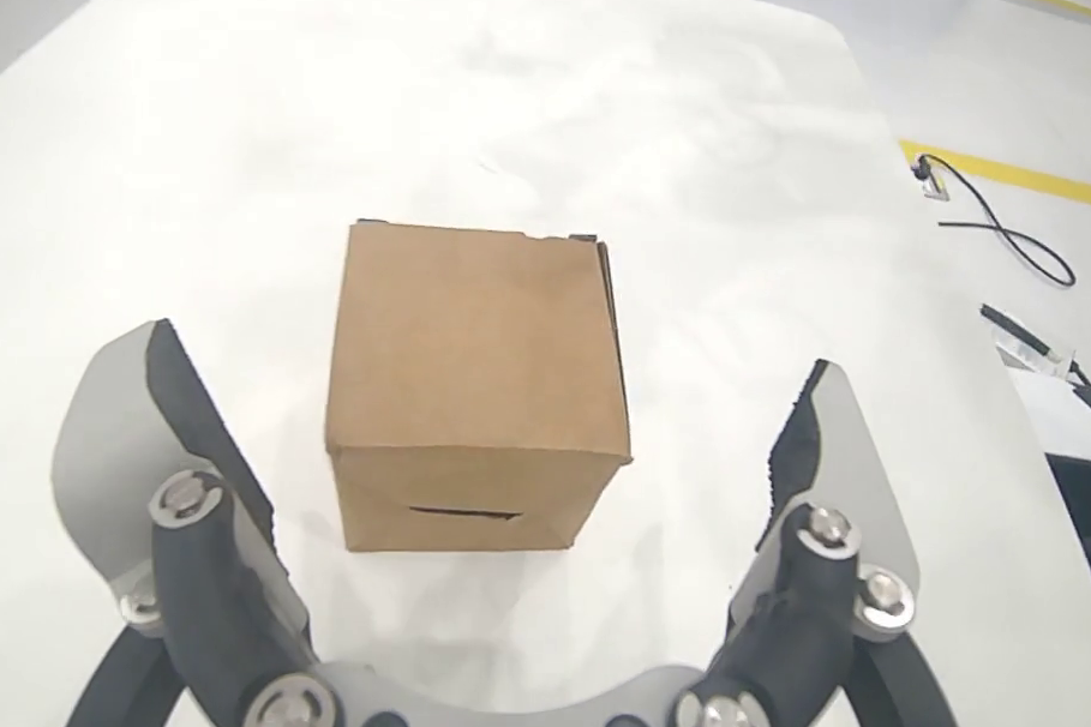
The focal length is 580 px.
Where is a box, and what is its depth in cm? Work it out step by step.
Position in the image: (478, 426)
Opposite edges: (330, 386), (623, 386)
Apparent span = 623 − 330 = 293 px
Physical span ≈ 7.5 cm
Distance from the camera = focal length × physical span ÷ apparent span = 580 × 7.5 ÷ 293 = 14.8 cm
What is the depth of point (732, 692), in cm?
6.1
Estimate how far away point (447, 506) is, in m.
0.167
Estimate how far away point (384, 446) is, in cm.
13.5
